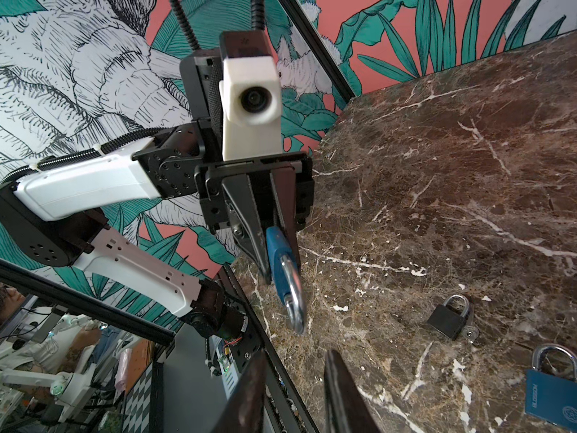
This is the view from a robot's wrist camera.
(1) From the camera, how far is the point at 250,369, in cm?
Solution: 7.7cm
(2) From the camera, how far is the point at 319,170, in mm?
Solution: 743mm
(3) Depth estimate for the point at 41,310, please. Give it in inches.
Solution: 29.7in
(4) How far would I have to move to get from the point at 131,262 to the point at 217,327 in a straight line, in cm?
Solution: 19.9cm
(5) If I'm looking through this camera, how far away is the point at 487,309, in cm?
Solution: 27.0cm
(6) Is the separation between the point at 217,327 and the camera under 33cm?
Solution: no
